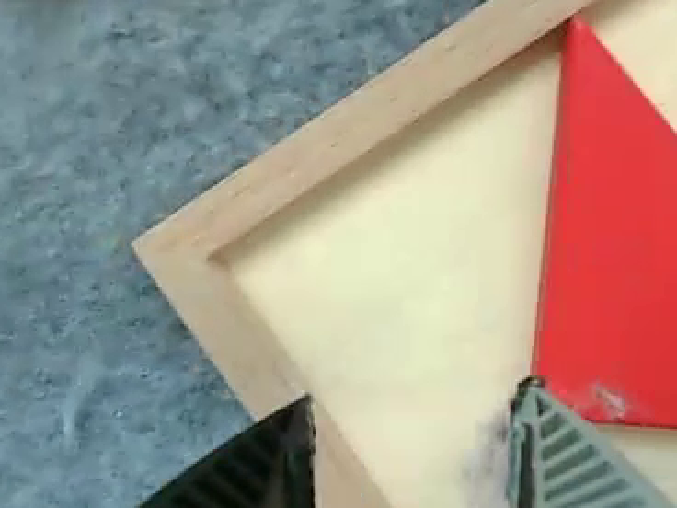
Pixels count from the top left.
Give me the direct distance from the red triangle at (674, 304) to the spot at pixel (172, 293). A rough figure will do.
9cm
What distance separates the spot at pixel (109, 337) from the camera? A rough figure will do.
16cm
What's the depth to the red triangle at (674, 304)? A rough figure will do.
14cm
how far away is the spot at pixel (352, 140) from the camera in this shot
A rough figure will do.
14cm
please estimate depth for the spot at pixel (655, 256)
A rough figure will do.
14cm
Camera-to-spot at pixel (173, 372) range? A rough figure will do.
16cm
